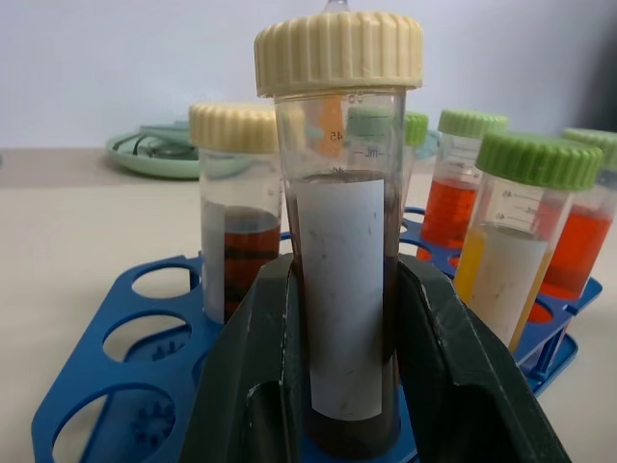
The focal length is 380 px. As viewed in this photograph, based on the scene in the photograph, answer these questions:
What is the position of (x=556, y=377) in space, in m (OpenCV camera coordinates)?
(0.126, 0.074, 0.194)

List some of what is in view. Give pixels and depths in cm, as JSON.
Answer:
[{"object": "cream-capped dark tube", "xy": [340, 251], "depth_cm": 7.6}]

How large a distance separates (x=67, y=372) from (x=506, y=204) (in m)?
0.14

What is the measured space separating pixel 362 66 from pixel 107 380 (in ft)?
0.36

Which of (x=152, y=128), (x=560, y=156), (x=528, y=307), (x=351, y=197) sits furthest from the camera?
(x=152, y=128)

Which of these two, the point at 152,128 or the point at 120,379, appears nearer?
the point at 120,379

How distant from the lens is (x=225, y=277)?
0.13 metres

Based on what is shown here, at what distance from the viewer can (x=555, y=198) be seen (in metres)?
0.11

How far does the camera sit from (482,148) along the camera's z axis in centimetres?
12.4

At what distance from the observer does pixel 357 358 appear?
0.08 metres

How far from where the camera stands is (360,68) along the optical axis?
66 mm

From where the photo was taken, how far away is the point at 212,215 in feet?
0.42

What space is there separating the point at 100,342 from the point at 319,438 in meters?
0.08

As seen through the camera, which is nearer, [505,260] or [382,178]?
[382,178]

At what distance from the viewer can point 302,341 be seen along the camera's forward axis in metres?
0.09

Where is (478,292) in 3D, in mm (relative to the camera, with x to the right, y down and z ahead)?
(59, 21, 133)

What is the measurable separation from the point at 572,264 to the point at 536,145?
0.09m

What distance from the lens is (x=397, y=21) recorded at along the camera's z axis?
0.216 ft
